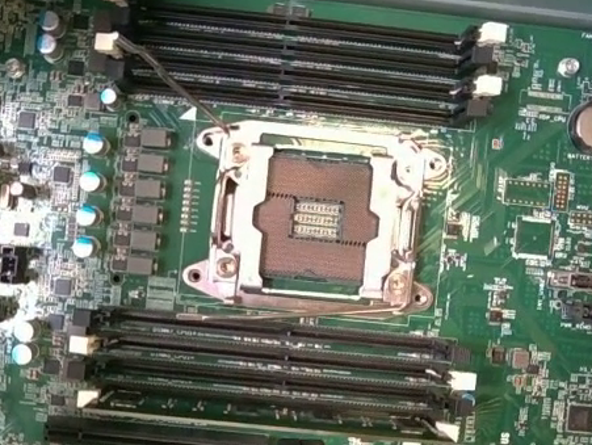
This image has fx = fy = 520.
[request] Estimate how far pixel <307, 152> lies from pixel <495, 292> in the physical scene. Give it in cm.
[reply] 9.8 cm
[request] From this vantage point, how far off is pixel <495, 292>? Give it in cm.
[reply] 22.1 cm
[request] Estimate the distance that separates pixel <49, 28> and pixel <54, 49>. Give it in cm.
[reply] 0.9 cm
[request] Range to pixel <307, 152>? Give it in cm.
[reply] 21.6 cm
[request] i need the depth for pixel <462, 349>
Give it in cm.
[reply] 19.8 cm
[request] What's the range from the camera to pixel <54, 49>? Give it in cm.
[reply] 20.4 cm
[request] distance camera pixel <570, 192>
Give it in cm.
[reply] 22.6 cm
